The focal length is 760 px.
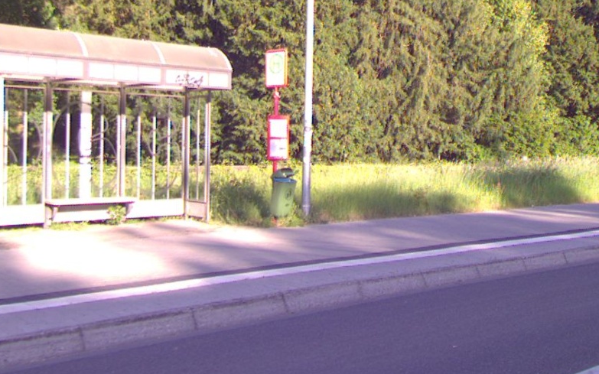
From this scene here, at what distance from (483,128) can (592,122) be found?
30.2ft

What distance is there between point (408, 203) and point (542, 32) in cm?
3385

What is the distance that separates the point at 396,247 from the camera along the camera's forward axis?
33.3ft

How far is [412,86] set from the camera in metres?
42.0

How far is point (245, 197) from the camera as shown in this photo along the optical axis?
1397cm

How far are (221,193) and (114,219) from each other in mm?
2380

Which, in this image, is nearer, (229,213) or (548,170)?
(229,213)

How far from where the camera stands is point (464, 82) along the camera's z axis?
4341cm

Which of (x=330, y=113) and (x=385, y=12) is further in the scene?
(x=385, y=12)

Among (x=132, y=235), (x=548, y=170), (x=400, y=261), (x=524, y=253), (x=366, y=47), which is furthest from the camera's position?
(x=366, y=47)

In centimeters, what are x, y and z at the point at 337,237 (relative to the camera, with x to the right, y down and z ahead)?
(57, 70, 1119)

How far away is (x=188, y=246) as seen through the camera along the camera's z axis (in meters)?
9.96

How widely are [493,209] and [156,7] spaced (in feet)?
106

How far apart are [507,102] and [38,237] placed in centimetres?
3584

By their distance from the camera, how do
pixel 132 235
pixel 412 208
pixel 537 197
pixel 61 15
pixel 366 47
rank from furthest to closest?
pixel 366 47
pixel 61 15
pixel 537 197
pixel 412 208
pixel 132 235

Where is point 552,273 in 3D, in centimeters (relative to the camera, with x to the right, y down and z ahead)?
(303, 99, 916)

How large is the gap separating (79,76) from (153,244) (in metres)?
2.70

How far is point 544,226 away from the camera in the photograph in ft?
43.1

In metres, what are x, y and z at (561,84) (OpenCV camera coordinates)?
(16.41, -6.16, 47.17)

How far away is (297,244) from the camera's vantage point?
1039 cm

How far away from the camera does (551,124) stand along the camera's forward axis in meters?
42.0

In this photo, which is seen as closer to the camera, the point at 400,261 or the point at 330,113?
the point at 400,261

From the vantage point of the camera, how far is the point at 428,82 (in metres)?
39.7
